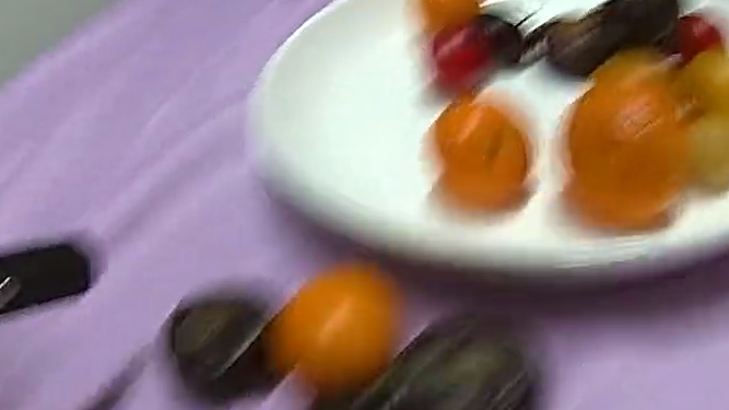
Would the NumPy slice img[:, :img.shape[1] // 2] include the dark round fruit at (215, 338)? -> Yes.
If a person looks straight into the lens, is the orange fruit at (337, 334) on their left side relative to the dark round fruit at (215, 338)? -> Yes.
